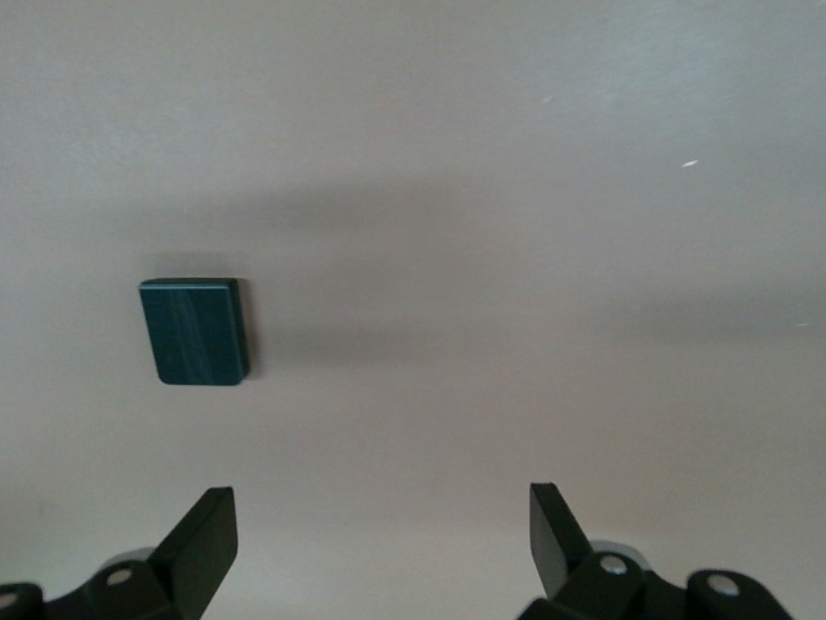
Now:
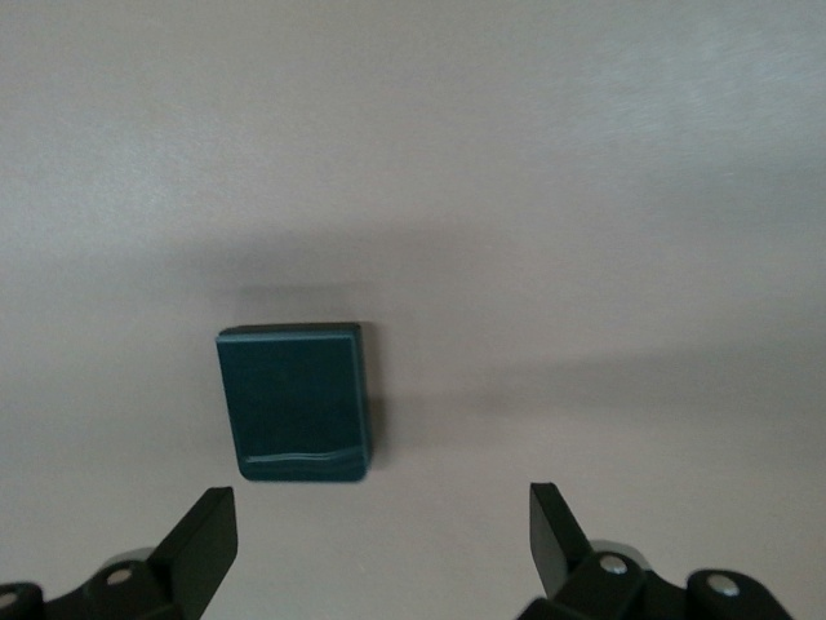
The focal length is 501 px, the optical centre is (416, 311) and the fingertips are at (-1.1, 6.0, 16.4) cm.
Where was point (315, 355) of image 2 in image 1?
[204, 300]
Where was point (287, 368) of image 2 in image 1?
[190, 309]
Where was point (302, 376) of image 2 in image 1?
[196, 313]
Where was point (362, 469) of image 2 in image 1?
[237, 378]
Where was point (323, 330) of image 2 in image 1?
[209, 282]
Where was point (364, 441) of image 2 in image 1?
[239, 358]
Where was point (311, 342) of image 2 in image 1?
[201, 291]
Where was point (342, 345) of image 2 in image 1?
[220, 294]
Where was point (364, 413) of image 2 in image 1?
[239, 341]
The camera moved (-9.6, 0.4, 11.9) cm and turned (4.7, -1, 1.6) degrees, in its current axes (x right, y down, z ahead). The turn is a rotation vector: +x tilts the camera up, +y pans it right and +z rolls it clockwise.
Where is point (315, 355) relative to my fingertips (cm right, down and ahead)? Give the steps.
Same point in image 1: (204, 300)
Lens distortion: small
Without the rotation = (204, 300) rotated by (-4.7, 1, -1.6) degrees = (214, 347)
Parallax in x = 214 - 315 = -101 px
Pixels from centre = 214 - 416 = -202 px
Depth = (focal length * move right - pixels from centre * move ahead) / parallax = (501 * (-9.6) - (-202) * 11.9) / (-101) = (-4809.6 - (-2403.8)) / (-101) = -2405.8 / (-101) = 23.8 cm
Right of the camera = (x - centre x) * depth / focal length = (315 - 416) * 23.8 / 501 = -4.8 cm
Down from the camera = (y - centre y) * depth / focal length = (355 - 311) * 23.8 / 501 = 2.1 cm
From the fingertips = (right, down, depth) - fingertips = (-4.8, 2.1, 23.8) - (-1.1, 6.0, 16.4) = (-3.7, -3.9, 7.4) cm
If I closed now, would that point be between the fingertips? no
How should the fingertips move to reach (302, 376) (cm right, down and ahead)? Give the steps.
Same point in image 1: (196, 313)
Lens distortion: small
Without the rotation = (196, 313) rotated by (-4.7, 1, -1.6) degrees = (206, 360)
Parallax in x = 206 - 302 = -96 px
Pixels from centre = 206 - 416 = -210 px
Depth = (focal length * move right - pixels from centre * move ahead) / parallax = (501 * (-9.6) - (-210) * 11.9) / (-96) = (-4809.6 - (-2499)) / (-96) = -2310.6 / (-96) = 24.1 cm
Right of the camera = (x - centre x) * depth / focal length = (302 - 416) * 24.1 / 501 = -5.5 cm
Down from the camera = (y - centre y) * depth / focal length = (376 - 311) * 24.1 / 501 = 3.1 cm
From the fingertips = (right, down, depth) - fingertips = (-5.5, 3.1, 24.1) - (-1.1, 6.0, 16.4) = (-4.4, -2.9, 7.7) cm
If I closed now, would that point be between the fingertips? no
